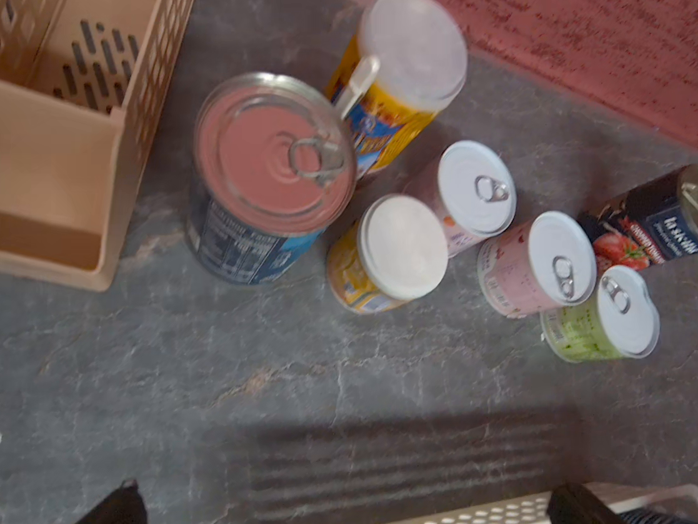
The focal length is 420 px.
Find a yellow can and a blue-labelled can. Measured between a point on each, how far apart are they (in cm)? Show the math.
Yellow can: at (407, 33), depth ≈ 22.7 cm
Blue-labelled can: at (274, 161), depth ≈ 21.9 cm
Difference in the image plane ≈ 9.7 cm
Depth difference = 22.7 - 21.9 = 0.8 cm
Distance = √(difference in the image plane² + depth difference²) = √(9.7² + 0.8²) = 9.7 cm
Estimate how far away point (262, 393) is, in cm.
29.2
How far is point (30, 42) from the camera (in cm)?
27.3
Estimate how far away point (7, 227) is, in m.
0.250
